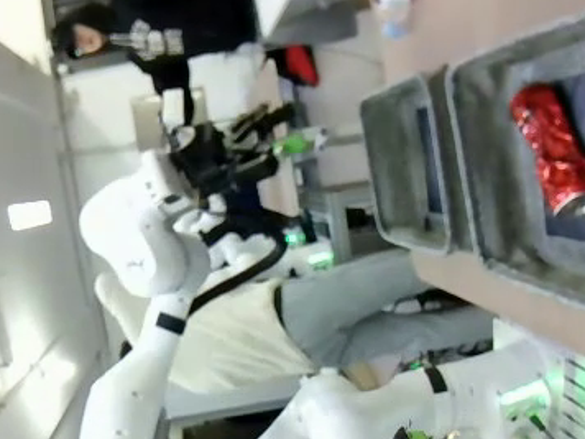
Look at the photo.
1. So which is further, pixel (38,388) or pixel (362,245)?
pixel (38,388)
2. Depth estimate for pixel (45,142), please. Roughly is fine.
5.1 m
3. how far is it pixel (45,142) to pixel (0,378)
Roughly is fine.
2.6 m
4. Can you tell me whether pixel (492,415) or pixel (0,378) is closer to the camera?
pixel (492,415)
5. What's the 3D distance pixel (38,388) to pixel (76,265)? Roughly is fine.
1.9 m
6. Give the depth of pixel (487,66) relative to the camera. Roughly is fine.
0.6 m
